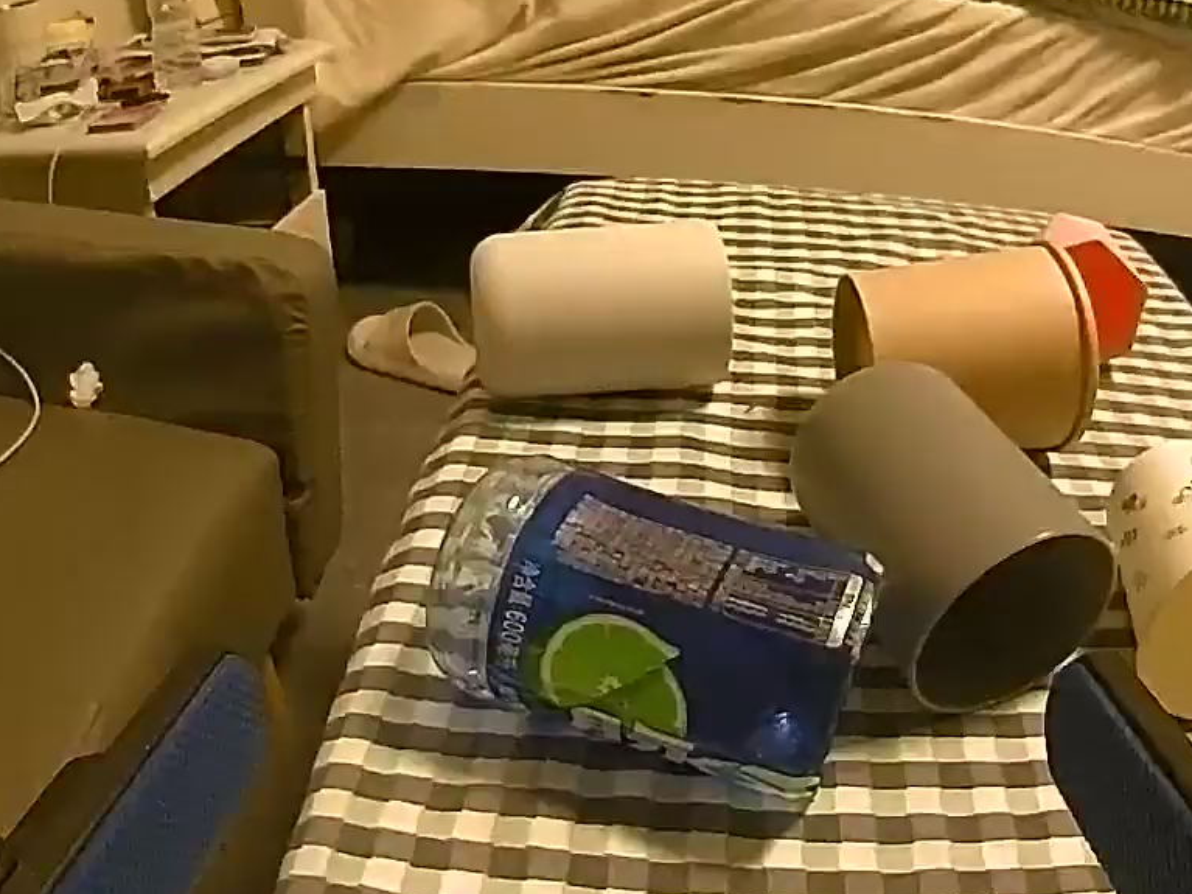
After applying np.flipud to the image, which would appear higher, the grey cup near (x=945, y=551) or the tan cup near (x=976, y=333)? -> the grey cup
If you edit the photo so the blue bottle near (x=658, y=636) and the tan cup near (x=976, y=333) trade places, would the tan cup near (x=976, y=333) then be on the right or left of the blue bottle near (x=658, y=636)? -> left
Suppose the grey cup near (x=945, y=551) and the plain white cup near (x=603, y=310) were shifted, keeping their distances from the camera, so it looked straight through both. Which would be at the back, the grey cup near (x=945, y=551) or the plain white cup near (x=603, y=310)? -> the plain white cup
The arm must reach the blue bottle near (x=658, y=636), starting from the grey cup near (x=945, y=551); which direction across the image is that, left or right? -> left
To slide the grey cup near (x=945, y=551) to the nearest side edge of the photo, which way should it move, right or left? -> right
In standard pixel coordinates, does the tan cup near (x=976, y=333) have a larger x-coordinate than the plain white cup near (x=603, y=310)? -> yes
